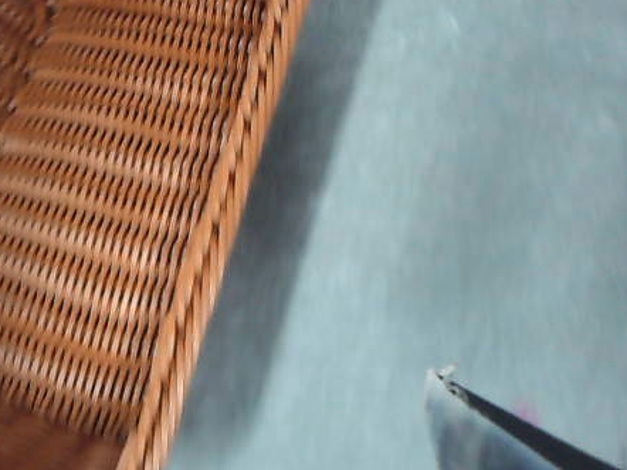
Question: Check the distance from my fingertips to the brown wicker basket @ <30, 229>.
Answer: 21.8 centimetres.

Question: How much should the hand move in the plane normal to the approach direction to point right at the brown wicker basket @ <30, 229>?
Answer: Left: 9.6 centimetres; down: 2.9 centimetres.

